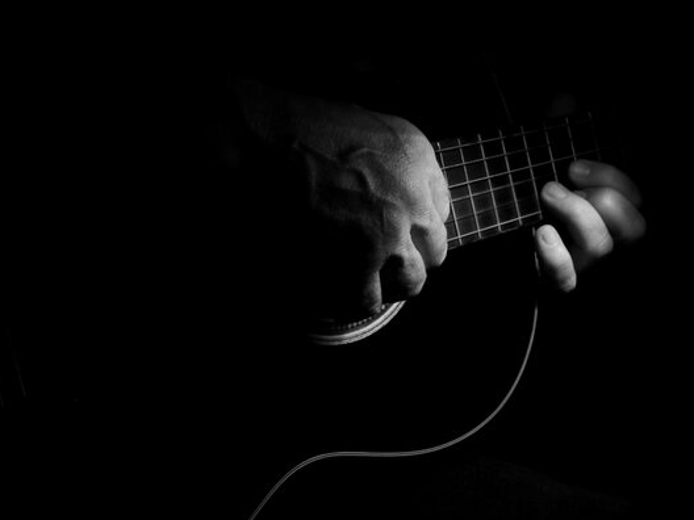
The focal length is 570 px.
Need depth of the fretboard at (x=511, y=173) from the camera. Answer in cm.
31.8 centimeters
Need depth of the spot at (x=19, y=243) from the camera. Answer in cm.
24.4 centimeters
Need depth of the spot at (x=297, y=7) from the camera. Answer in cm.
30.4 centimeters
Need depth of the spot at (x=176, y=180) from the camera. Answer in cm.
23.9 centimeters
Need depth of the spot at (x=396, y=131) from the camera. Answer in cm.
27.1 centimeters
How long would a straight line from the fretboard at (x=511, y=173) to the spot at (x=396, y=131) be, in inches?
3.4 inches
